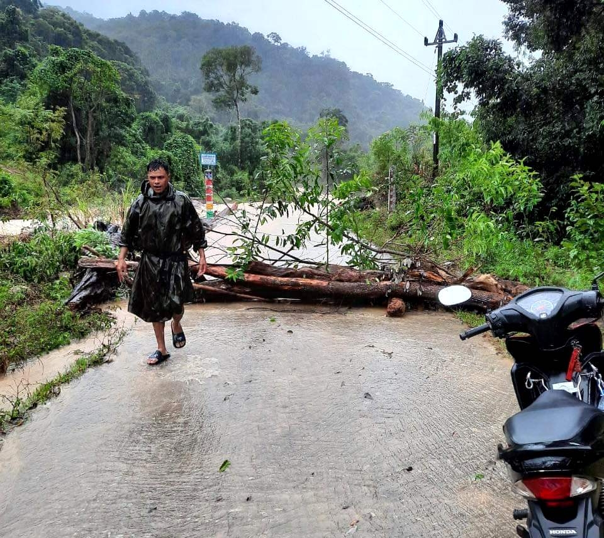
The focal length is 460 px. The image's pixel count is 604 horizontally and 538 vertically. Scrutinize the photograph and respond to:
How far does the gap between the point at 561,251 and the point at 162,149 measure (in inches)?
1062

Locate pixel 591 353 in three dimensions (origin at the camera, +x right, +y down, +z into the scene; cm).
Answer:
(115, 34, 183)

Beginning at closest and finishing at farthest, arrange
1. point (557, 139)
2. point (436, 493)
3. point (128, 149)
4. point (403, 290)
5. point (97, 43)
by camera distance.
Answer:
point (436, 493)
point (403, 290)
point (557, 139)
point (128, 149)
point (97, 43)

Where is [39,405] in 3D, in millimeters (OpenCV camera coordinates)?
(-1863, 973, 3275)

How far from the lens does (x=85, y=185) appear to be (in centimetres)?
1154

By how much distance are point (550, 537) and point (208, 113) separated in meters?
70.3

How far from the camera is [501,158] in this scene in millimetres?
6980

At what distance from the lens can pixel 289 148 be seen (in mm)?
5430

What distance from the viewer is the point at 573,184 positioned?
4.87 metres

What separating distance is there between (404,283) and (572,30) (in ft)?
30.7

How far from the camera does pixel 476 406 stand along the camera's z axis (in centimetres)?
319

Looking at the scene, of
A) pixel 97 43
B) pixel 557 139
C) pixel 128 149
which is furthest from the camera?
pixel 97 43

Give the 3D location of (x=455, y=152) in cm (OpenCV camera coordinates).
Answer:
(436, -331, 1306)

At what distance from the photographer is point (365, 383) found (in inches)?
142

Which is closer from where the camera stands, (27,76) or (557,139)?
(557,139)

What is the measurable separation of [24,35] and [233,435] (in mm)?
37729

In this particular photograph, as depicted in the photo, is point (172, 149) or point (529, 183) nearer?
point (529, 183)

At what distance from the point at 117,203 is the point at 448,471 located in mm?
9373

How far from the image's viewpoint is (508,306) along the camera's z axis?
185 centimetres

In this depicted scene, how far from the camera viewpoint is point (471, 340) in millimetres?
4559

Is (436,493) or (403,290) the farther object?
(403,290)

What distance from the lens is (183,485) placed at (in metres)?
2.41

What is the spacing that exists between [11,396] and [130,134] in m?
24.7
